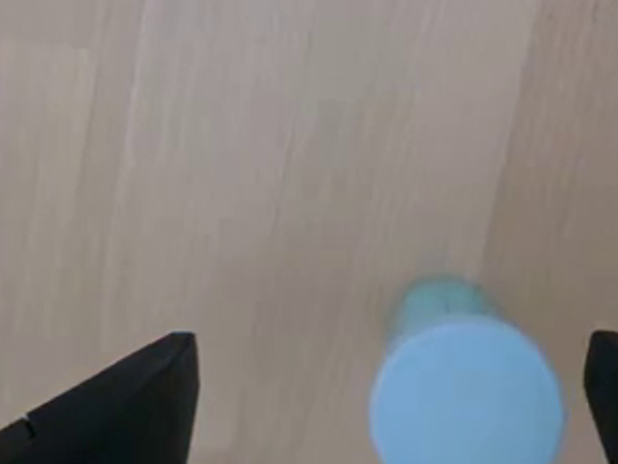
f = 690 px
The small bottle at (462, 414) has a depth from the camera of 9.2cm.
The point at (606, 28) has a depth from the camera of 14.6cm.
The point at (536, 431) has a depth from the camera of 9.1cm.
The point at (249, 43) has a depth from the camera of 15.5cm.
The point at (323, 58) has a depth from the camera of 15.4cm.
